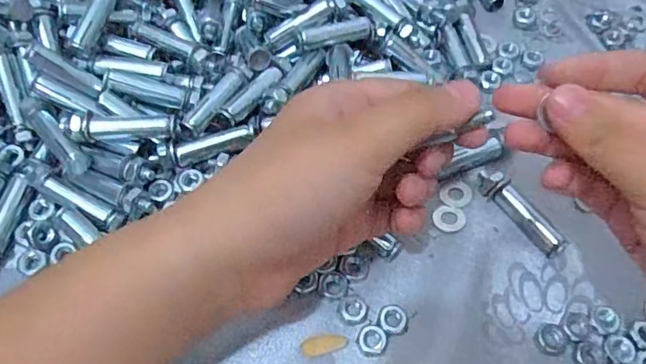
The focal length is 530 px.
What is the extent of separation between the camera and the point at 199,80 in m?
0.299

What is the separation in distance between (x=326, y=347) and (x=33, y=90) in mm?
201

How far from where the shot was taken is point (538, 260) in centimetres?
27.0

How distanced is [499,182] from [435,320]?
81mm

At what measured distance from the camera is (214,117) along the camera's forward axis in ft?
0.924

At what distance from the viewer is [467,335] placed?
0.817 ft

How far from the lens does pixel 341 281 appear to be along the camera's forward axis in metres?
0.258

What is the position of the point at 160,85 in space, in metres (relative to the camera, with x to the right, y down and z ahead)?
(-0.089, -0.053, 0.291)

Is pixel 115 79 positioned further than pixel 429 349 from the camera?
Yes

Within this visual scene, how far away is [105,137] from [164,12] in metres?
0.088

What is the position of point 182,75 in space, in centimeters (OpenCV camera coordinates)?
(-7.9, -5.9, 29.9)

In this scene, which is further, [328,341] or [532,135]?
[328,341]

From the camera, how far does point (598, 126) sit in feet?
0.649

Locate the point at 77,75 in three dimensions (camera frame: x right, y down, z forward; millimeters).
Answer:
(-133, -58, 287)

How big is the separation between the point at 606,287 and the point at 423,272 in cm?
8.9

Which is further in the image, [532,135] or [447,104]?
[532,135]

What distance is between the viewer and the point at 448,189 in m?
0.288

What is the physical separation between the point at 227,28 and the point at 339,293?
0.586 feet

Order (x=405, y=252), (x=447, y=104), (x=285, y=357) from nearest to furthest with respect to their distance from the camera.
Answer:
(x=447, y=104) < (x=285, y=357) < (x=405, y=252)

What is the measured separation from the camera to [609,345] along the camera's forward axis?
247 millimetres

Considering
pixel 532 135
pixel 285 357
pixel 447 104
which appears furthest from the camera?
pixel 285 357

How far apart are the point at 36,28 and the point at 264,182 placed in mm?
202

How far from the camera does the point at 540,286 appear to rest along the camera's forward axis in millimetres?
264
